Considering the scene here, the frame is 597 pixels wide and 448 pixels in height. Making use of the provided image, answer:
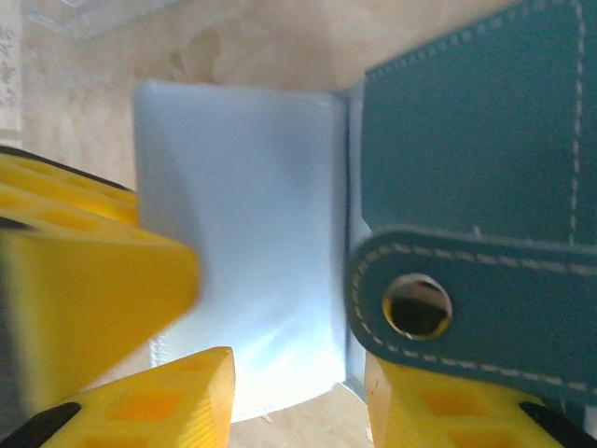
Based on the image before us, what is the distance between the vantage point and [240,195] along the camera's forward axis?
0.324 feet

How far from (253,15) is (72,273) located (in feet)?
0.423

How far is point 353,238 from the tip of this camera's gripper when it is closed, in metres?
0.045

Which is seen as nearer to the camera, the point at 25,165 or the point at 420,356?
the point at 420,356

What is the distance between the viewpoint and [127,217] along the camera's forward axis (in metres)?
0.100

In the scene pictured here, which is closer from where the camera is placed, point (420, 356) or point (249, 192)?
point (420, 356)

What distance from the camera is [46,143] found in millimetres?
303

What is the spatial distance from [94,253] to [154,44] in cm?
16.8

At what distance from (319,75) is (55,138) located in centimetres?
25.6

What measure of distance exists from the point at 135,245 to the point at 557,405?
3.22 inches

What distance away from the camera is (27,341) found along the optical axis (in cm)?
6.1

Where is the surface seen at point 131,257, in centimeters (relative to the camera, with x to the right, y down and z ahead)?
(-3.3, 0.6, 7.3)

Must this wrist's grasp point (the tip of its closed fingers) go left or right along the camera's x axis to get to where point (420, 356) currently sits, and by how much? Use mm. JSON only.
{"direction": "right", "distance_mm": 22}

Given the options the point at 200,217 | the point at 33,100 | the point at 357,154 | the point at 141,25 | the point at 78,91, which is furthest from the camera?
the point at 33,100

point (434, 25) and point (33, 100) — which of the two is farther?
point (33, 100)

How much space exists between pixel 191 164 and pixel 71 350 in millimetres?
47

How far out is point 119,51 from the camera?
0.709ft

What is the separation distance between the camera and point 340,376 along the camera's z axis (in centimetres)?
12.5

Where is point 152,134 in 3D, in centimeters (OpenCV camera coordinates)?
(-3.4, -2.2, 8.6)

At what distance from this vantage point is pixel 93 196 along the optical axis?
0.325ft

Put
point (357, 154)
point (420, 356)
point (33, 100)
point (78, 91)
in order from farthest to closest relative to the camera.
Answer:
point (33, 100), point (78, 91), point (357, 154), point (420, 356)

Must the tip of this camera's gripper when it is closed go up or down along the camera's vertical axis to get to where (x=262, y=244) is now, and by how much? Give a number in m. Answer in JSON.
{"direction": "up", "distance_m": 0.031}

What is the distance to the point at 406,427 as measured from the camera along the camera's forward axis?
6.2 cm

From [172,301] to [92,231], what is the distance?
23 millimetres

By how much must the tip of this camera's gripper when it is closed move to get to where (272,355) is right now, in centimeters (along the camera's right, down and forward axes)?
(-0.8, 0.3, 1.6)

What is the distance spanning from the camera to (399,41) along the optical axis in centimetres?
11.3

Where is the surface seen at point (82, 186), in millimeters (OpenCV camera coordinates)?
(-64, -12, 107)
